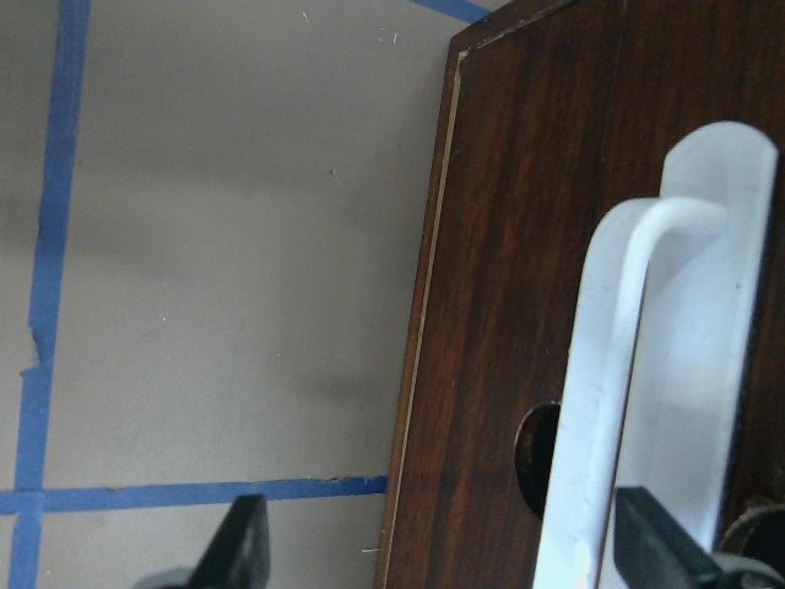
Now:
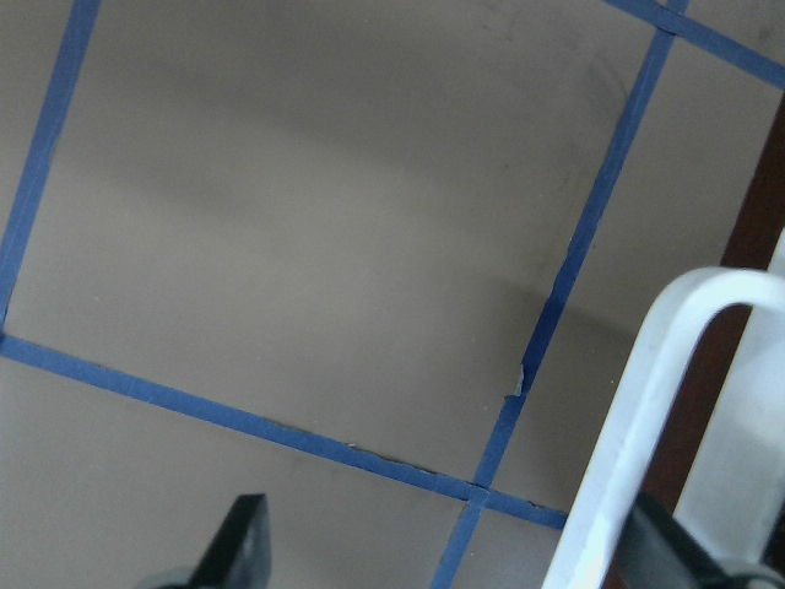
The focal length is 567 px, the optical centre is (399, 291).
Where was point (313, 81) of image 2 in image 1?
out of view
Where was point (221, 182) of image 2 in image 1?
out of view
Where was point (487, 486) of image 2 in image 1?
[38, 487]
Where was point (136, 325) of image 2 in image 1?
out of view
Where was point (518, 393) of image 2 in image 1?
[38, 364]
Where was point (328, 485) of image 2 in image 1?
out of view
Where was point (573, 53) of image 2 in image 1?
out of view
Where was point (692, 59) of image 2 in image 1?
out of view
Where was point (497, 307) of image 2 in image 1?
out of view
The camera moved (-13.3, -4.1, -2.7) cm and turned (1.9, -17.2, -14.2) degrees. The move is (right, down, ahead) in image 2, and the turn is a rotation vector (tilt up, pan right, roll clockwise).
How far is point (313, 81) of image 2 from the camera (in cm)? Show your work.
Match in image 1: out of view, so can't triangulate
Depth by eye ≈ 24.9 cm
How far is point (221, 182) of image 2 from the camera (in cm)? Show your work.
Match in image 1: out of view, so can't triangulate
Depth by eye ≈ 25.1 cm
